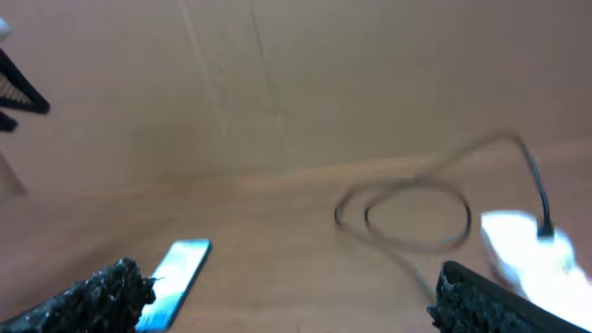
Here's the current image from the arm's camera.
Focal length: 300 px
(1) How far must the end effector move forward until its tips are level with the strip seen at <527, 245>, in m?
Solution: Around 0.177 m.
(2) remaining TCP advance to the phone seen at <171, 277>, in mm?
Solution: Around 268 mm.
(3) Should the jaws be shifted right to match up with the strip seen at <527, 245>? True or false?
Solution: True.
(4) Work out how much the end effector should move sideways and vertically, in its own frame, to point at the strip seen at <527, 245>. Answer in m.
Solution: 0.243 m right, then 0.134 m down.
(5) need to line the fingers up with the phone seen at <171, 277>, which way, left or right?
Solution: Left.
